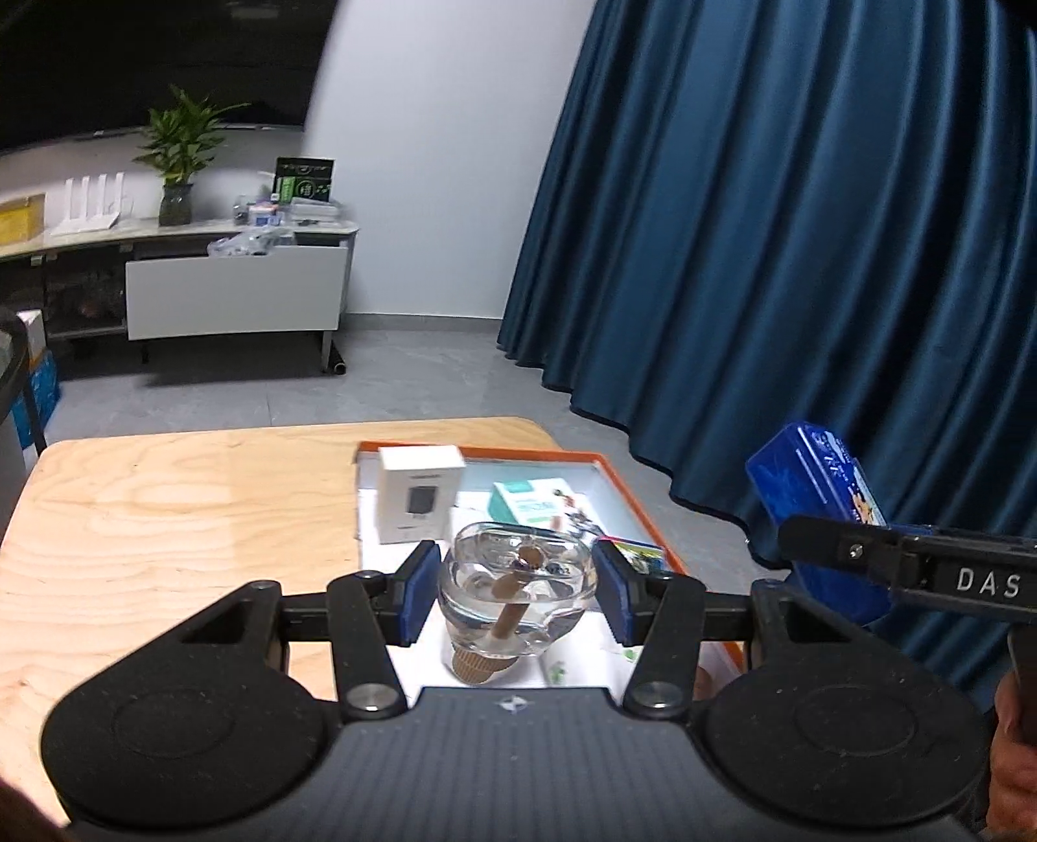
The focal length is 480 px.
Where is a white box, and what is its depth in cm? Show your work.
Pixel: (419, 480)
Endpoints: (377, 494), (455, 494)
Apparent size = 455 − 377 = 78 px
True size ≈ 5.6 cm
Depth = focal length × true size / apparent size = 480 × 5.6 / 78 = 34.5 cm
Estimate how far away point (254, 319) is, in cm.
111.3
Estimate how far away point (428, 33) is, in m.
1.188
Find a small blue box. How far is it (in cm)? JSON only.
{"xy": [804, 471], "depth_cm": 16.5}
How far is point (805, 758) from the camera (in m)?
0.040
